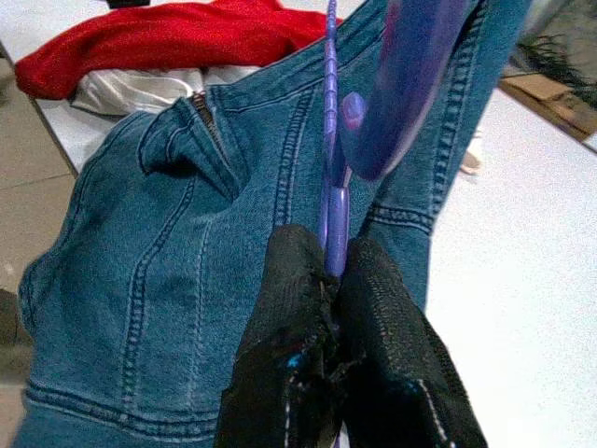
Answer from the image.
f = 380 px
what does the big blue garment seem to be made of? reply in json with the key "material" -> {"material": "denim"}
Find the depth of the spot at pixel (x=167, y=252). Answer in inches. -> 8.6 inches
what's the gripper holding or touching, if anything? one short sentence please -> it's holding a thin purple piece that looks like part of a hanger.
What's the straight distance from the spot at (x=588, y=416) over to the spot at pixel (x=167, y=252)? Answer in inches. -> 12.8 inches
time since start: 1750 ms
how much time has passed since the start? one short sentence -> 1750 ms have passed since the start.
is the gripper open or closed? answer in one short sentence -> its fingers look closed or nearly closed.
